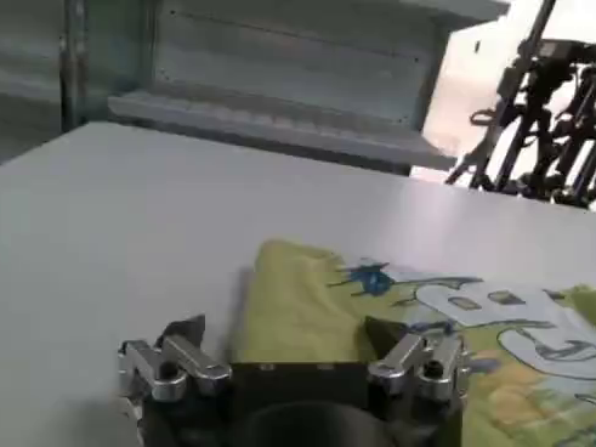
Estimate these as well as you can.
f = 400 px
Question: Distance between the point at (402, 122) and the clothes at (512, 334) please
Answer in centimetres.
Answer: 120.5

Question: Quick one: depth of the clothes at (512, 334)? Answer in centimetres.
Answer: 27.6

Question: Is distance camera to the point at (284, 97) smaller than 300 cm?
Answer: yes

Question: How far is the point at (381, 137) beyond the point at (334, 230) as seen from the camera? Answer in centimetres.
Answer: 75.2

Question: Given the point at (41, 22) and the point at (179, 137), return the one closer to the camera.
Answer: point at (179, 137)

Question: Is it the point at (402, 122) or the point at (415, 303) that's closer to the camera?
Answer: point at (415, 303)

